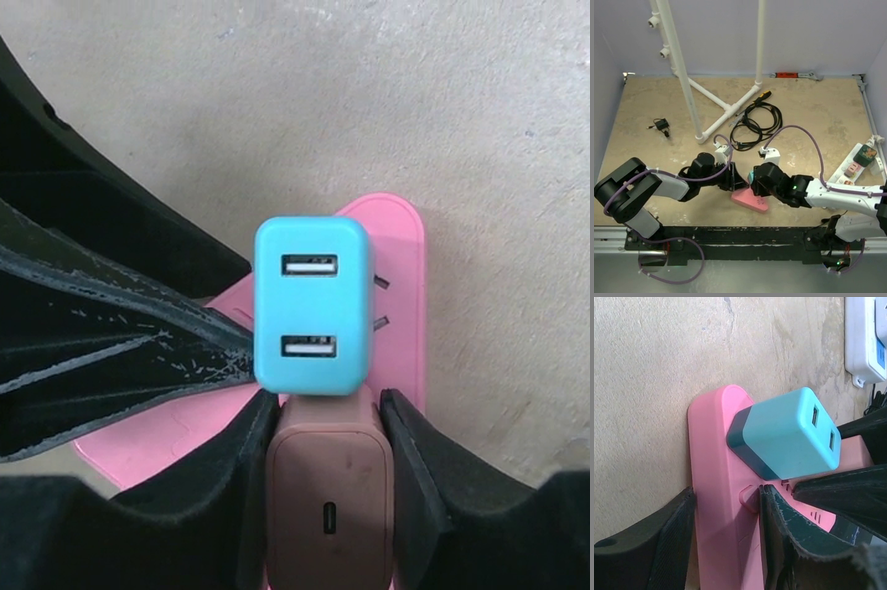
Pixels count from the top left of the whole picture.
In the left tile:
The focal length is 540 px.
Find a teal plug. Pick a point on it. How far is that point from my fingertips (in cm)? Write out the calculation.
Where the fingertips would meet: pixel (332, 400), depth ≈ 14.8 cm
Teal plug: pixel (312, 305), depth ≈ 11.9 cm
Ahead = object depth − fingertip depth = 11.9 − 14.8 = -2.9 cm
Right of the fingertips ≈ -0.4 cm
Down from the fingertips ≈ -2.6 cm
Total distance = √(ahead² + right² + down²) = √((-2.9)² + (-0.4)² + (-2.6)²) = 3.9 cm
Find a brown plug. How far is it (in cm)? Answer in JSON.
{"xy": [329, 508], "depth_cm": 11.4}
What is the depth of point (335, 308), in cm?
11.8
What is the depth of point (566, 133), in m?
0.174
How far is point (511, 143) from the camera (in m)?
0.178
